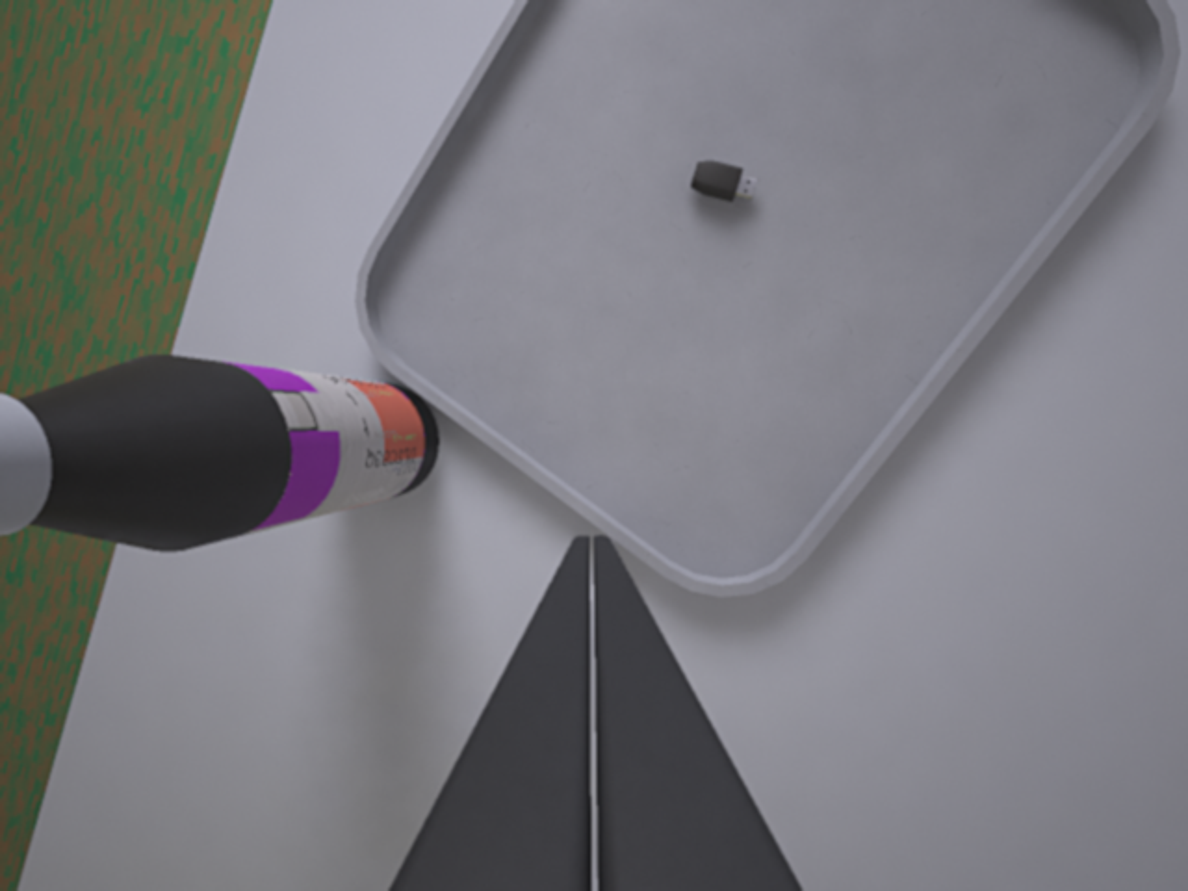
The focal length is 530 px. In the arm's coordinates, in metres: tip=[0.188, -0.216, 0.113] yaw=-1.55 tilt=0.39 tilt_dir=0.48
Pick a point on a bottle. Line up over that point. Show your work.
Bottle: pixel (205, 451)
Going straight down, the gripper lands at: (631, 491)
Gap right in the image ≈ -0.097 m
Gap up in the image ≈ 0.023 m
Image right, in the arm's axes = (cos(yaw), sin(yaw)) = (cos(-1.55), sin(-1.55)) = (0.021, -1.000)
Image up, in the arm's axes = (-sin(yaw), cos(yaw)) = (1.000, 0.021)
Move = gap right × image right + gap up × image up = -0.097 × (0.021, -1.000) + 0.023 × (1.000, 0.021) = (0.021, 0.097) m
New position = tip + move = (0.188, -0.216) + (0.021, 0.097) = (0.209, -0.119) m
Length of the move = √(0.021² + 0.097²) = 0.099 m
Lined up to begin with (within 0.02 m)? 0.099 ≥ 0.02, so no
